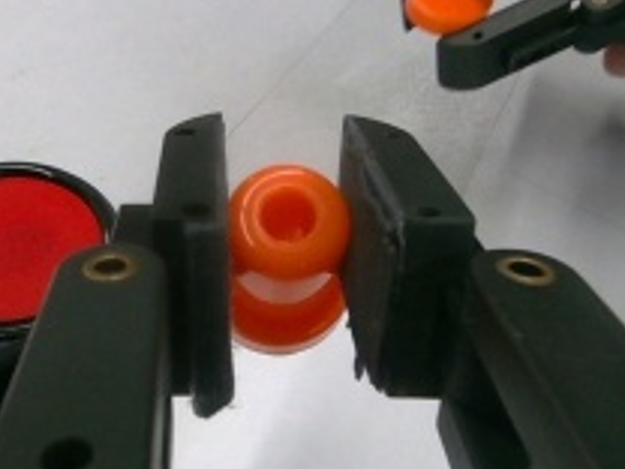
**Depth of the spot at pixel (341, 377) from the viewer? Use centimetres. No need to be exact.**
~20cm

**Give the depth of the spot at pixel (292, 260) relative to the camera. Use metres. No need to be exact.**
~0.10m

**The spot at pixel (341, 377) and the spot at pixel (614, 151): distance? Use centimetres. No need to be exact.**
~19cm

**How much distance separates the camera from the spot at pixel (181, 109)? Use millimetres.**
~263mm

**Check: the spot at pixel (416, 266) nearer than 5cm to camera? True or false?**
false

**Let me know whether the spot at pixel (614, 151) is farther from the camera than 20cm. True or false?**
true

